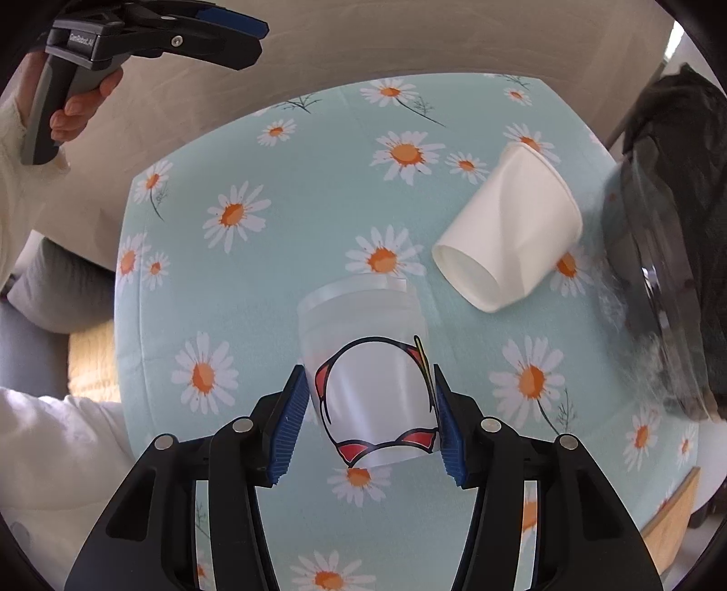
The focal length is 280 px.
Prompt: i need the depth for the spot at pixel 161,363
(A) 18 centimeters
(B) 36 centimeters
Response: A

Prompt: The counter at 282,255 is how far from the camera?
(A) 14 centimeters
(B) 20 centimeters
Response: B

Prompt: Estimate depth: the translucent plastic cup at 368,364.
(A) 65 centimeters
(B) 33 centimeters
(C) 9 centimeters
(D) 17 centimeters
Response: C

Prompt: Camera-to-spot at pixel 531,273 range?
(A) 15 centimeters
(B) 7 centimeters
Response: A

Prompt: How much distance separates the camera from the spot at pixel 308,214?
(A) 20 centimeters
(B) 12 centimeters
(C) 62 centimeters
(D) 35 centimeters
Response: A

